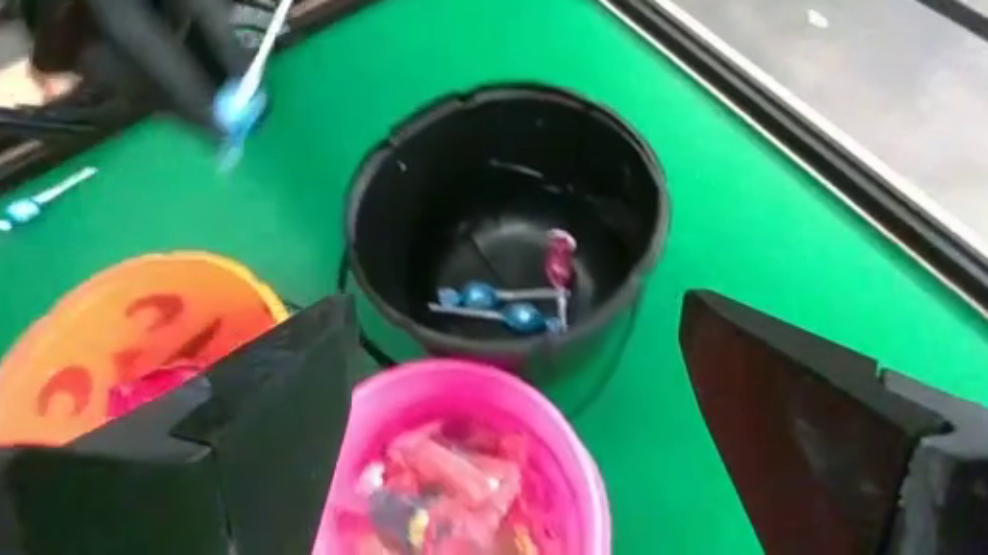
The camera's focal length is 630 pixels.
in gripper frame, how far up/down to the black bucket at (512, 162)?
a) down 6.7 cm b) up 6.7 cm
a) down 6.7 cm

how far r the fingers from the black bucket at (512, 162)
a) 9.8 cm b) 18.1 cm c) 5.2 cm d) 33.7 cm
d) 33.7 cm

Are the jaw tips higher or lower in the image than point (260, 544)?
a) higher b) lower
a) higher

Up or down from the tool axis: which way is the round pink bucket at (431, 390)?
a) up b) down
b) down

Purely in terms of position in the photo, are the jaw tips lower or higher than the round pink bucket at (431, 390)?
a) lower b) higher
b) higher

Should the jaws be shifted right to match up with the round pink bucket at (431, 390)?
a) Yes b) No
b) No

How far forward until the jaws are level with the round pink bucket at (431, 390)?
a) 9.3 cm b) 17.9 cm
b) 17.9 cm

